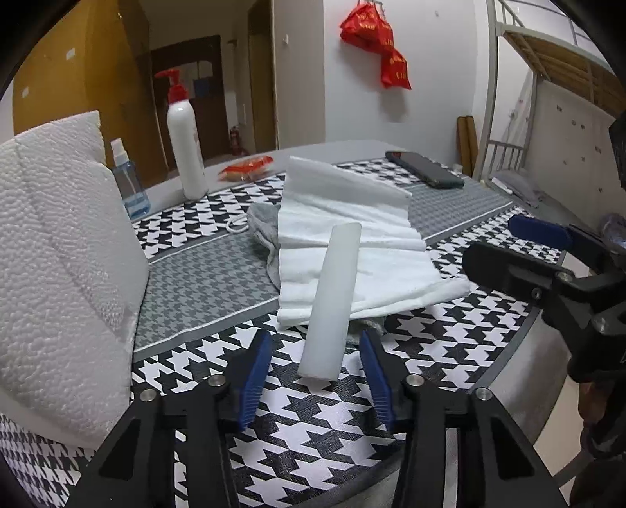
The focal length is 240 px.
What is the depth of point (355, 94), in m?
1.110
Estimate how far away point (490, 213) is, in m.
0.271
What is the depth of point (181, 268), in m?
0.198
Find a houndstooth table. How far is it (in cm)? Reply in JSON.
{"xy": [337, 430], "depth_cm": 10.3}
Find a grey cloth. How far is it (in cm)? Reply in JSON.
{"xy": [262, 223], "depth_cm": 19.6}
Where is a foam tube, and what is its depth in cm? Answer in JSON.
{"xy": [333, 301], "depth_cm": 13.5}
